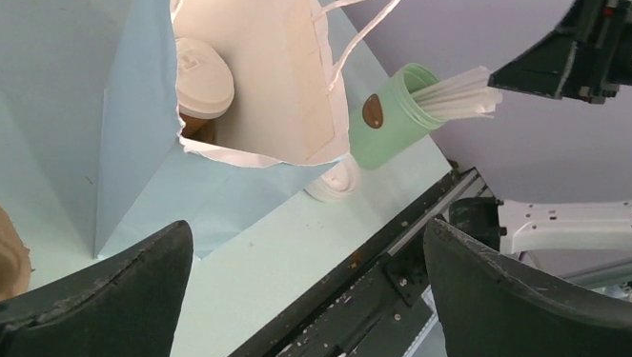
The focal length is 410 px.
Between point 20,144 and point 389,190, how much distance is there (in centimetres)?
52.3

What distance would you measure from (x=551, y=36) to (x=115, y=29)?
0.51 meters

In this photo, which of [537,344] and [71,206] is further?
[71,206]

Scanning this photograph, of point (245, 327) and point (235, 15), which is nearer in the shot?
point (235, 15)

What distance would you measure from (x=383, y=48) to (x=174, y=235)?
2.878 ft

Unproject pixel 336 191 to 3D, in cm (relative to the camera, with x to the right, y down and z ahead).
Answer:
(2.8, 1.9, 58.4)

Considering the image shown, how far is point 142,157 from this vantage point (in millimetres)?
281

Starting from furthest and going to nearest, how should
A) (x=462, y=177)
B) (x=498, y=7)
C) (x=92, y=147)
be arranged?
(x=462, y=177)
(x=498, y=7)
(x=92, y=147)

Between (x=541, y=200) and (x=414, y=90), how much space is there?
15.57 inches

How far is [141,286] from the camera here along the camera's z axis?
0.340 ft

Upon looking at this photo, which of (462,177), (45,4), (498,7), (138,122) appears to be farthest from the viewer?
(462,177)

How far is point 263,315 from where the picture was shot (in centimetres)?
47.8

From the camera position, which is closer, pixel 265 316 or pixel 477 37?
pixel 265 316

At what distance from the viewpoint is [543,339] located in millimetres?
73

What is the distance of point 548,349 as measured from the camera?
0.235 ft

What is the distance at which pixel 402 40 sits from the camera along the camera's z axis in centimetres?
89.0

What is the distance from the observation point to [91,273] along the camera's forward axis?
0.309 feet

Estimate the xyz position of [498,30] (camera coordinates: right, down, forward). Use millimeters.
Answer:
(341, -277, 767)

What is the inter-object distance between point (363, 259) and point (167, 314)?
0.50 metres

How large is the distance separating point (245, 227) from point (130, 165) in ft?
0.37

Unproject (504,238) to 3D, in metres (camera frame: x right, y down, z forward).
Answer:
(0.251, 0.080, 0.545)

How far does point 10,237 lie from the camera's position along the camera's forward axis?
30.1 cm

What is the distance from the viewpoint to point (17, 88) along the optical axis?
1.401 feet
